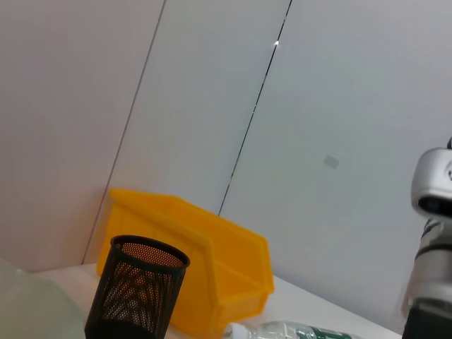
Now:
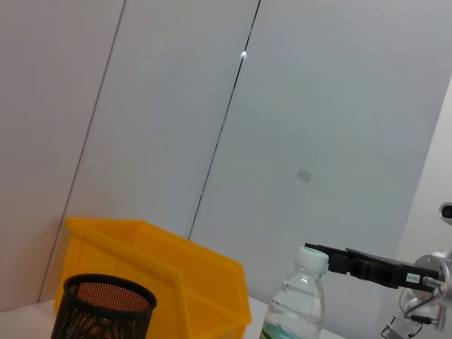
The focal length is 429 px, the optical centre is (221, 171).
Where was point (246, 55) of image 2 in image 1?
[278, 45]
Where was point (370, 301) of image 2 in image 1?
[390, 285]
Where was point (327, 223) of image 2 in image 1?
[351, 208]
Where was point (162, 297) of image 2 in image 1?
[193, 260]
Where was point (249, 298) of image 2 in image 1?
[273, 276]
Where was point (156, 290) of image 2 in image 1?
[189, 253]
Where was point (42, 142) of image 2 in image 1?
[92, 119]
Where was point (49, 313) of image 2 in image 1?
[92, 274]
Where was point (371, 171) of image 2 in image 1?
[397, 159]
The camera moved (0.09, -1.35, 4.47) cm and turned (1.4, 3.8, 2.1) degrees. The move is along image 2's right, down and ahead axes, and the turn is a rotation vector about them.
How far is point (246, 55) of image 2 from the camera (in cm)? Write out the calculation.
In image 1: (278, 45)
Lens distortion: small
Corrected for the turn = (278, 45) rotated by (-1.4, -3.8, -2.1) degrees = (245, 56)
Parallax in x = 245 − 246 = -1 px, too small to triangulate
Estimated depth ≈ 92.5 cm
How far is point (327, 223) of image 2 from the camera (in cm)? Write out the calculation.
In image 1: (351, 208)
Lens distortion: small
Corrected for the turn = (351, 208) rotated by (-1.4, -3.8, -2.1) degrees = (322, 214)
Parallax in y = 214 − 223 = -9 px, too small to triangulate
Estimated depth ≈ 85.5 cm
